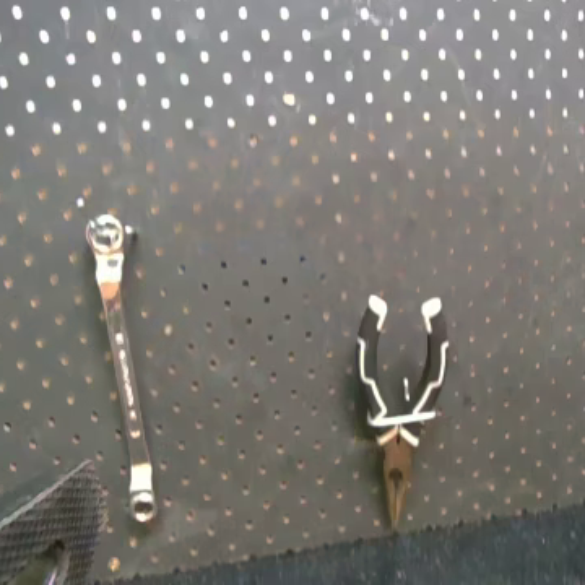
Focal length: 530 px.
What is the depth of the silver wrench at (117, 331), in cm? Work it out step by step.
Actual span ≈ 19.6 cm
Edges: (107, 214), (135, 519)
Span in pixels = sqrt((135 - 107)^2 + (519 - 214)^2) = 306 px
Distance = focal length * actual span / span in pixels = 530 * 19.6 / 306 = 33.9 cm
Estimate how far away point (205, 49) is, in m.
0.324
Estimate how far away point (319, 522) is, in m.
0.377
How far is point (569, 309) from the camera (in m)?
0.390
